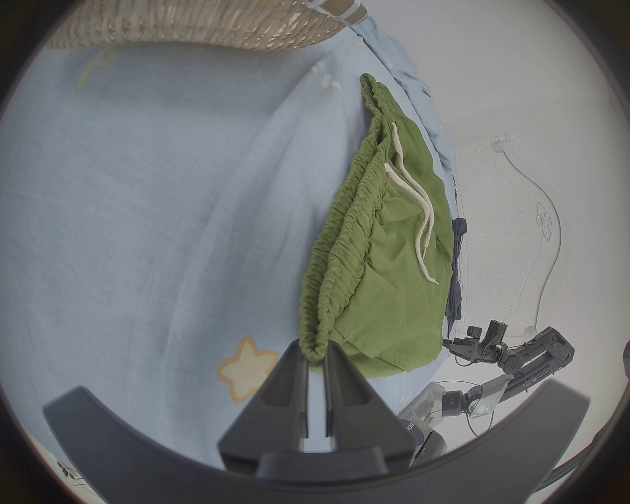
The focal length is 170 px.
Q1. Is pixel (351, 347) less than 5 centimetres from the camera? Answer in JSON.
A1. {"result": false}

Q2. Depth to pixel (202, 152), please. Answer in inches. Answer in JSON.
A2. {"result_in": 2.7}

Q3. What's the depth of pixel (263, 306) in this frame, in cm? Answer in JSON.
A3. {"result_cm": 8.7}

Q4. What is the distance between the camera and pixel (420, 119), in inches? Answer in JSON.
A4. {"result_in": 19.6}

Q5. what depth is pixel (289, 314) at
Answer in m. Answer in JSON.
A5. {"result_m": 0.097}

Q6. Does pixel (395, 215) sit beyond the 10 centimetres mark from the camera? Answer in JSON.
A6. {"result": true}

